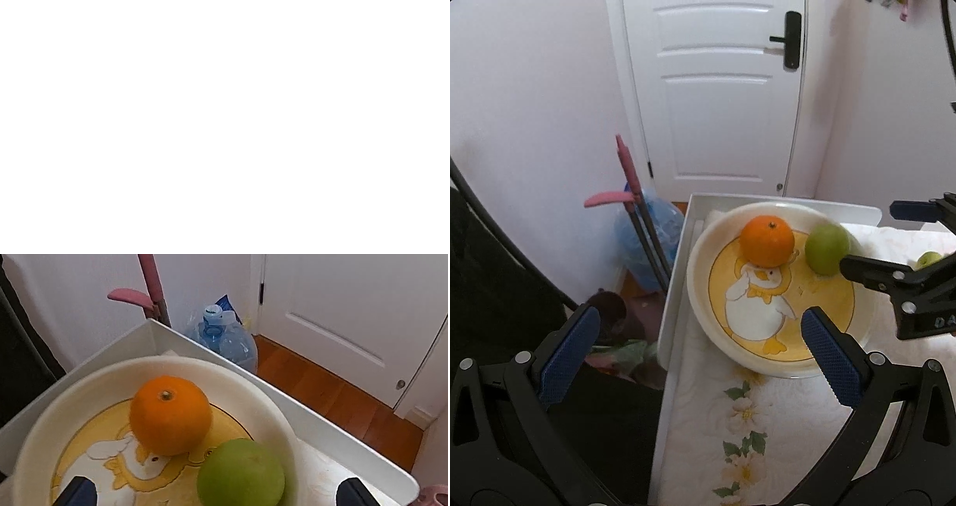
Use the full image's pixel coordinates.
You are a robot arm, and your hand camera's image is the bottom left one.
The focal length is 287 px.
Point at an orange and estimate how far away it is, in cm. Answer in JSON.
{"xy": [170, 416], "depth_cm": 17.9}
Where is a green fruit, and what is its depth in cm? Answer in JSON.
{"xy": [240, 481], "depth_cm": 14.9}
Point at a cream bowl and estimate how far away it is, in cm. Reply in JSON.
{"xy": [294, 454], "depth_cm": 17.4}
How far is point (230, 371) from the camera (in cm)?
21.4
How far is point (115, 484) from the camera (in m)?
0.192
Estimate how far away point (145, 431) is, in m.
0.183
